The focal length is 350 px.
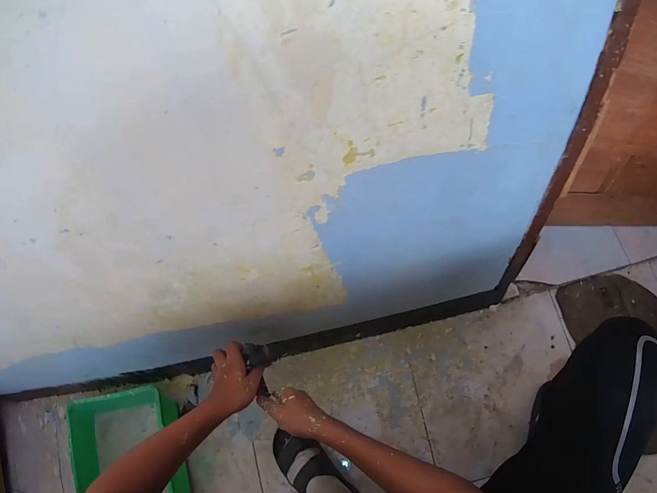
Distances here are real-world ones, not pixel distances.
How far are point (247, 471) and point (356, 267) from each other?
571 millimetres

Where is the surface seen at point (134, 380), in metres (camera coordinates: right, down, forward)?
(-0.552, 0.343, 0.820)

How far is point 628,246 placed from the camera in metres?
0.78

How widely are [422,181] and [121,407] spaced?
90.9cm

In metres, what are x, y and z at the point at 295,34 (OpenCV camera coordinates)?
(-0.029, -0.151, 0.220)

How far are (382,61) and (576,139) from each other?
270 millimetres

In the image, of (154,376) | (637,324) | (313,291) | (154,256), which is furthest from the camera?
(154,376)

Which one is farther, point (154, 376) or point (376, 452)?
point (154, 376)

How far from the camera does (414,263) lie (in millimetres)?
538

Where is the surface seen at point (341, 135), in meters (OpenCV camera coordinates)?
(0.010, -0.100, 0.308)

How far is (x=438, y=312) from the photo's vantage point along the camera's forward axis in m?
0.79

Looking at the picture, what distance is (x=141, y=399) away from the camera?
2.415ft

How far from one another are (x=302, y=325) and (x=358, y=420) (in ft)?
0.84

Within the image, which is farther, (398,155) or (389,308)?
(389,308)

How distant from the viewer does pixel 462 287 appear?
0.66 m

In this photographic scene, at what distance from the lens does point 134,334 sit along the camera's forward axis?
586mm

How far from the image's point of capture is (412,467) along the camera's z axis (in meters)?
0.39

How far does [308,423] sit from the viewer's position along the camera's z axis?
0.49 meters

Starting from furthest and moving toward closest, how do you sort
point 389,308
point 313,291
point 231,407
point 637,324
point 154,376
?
point 154,376 > point 389,308 > point 313,291 > point 231,407 > point 637,324

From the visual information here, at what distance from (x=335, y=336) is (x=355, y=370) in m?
0.09

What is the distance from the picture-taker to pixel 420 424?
68.7 centimetres

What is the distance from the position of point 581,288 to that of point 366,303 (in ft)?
2.00

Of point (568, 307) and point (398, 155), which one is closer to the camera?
point (398, 155)
